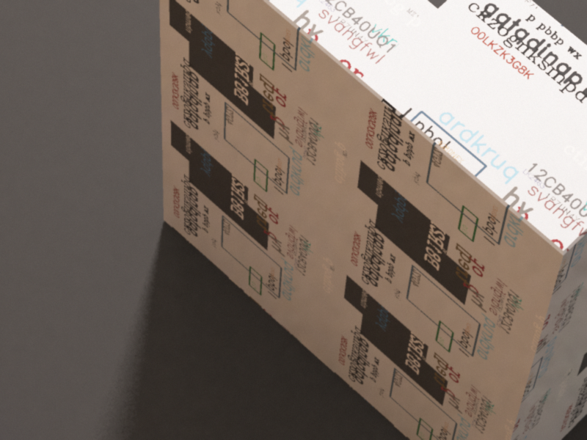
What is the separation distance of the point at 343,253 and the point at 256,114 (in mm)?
59

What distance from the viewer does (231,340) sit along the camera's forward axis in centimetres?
99.2

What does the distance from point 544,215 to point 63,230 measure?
0.278 meters

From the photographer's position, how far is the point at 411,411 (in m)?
0.955

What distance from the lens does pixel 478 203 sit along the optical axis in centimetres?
79.4

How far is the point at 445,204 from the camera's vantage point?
31.98 inches

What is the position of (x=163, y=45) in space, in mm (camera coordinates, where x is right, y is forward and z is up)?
(-43, 893, 57)

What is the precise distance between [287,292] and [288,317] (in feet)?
0.061

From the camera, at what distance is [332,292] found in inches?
36.73

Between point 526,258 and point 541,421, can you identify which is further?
point 541,421

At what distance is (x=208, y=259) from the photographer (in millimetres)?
1005

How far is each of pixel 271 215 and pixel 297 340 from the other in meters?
0.081

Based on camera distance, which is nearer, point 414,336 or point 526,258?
point 526,258

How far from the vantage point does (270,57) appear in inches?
32.86

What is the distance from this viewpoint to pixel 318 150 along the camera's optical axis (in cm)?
85.7

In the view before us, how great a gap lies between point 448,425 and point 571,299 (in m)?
0.124

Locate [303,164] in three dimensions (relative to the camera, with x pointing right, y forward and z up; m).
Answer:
(0.003, 0.874, 0.018)

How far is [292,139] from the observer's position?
0.866 metres

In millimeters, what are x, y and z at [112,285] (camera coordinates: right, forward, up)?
(-66, 1000, -24)
